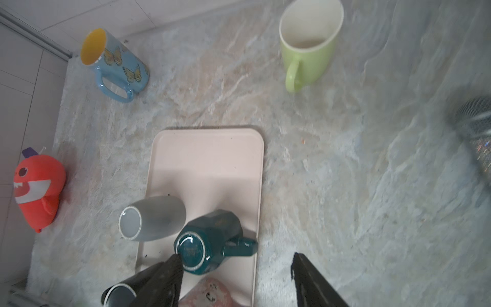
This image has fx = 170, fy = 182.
If the aim is to nudge the grey ceramic mug located at [152, 219] so it ends up further from the light green mug located at [311, 21], should the gripper contact the grey ceramic mug located at [152, 219] on its left or right side from the camera's perspective?
[a] left
[b] right
Answer: b
If a printer prints this photo starting from its bottom edge, which of the grey ceramic mug located at [152, 219] or the handle located at [294, 84] gets printed first?
[a] the grey ceramic mug
[b] the handle
Answer: a
If this photo were mirrored left-to-right, would the grey ceramic mug located at [152, 219] then appear to the right of the handle located at [294, 84]?
[a] no
[b] yes
Answer: b
Which direction, right or left, do you sweep the handle located at [294, 84] to get it farther from the gripper, as the camera sees it?
[a] left
[b] right
Answer: b
Pulling a blind down over this picture from the top, which disappears first: the grey ceramic mug located at [152, 219] or the handle located at [294, 84]?
[a] the grey ceramic mug
[b] the handle
Answer: b
